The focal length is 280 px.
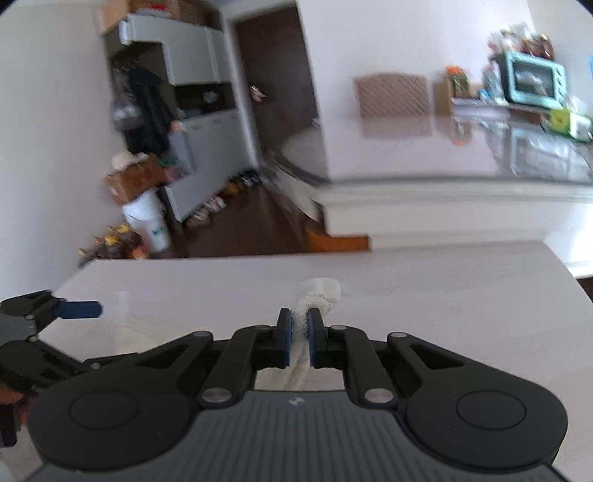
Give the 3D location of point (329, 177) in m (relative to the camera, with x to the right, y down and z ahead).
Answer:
(0.034, -0.079, 0.288)

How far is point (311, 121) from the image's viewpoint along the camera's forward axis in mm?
3053

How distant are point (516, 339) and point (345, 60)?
1.72 m

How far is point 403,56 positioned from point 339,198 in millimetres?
1583

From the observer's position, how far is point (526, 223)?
0.24 meters

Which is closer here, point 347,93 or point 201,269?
point 201,269

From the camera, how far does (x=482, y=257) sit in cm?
26.1

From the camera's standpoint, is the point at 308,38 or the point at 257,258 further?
the point at 308,38

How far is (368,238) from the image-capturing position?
315mm

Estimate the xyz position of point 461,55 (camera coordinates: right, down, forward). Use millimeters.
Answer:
(1001, -1190, 1127)

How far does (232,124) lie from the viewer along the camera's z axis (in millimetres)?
2903

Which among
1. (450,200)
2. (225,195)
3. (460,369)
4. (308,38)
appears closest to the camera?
(460,369)

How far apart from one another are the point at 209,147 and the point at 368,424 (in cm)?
283.5

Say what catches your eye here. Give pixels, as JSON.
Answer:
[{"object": "towel", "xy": [297, 365]}]

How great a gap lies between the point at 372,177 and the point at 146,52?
8.722 ft

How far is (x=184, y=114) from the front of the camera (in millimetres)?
2303

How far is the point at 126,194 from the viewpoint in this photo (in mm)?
1650

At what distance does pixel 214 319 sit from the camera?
26.3 centimetres
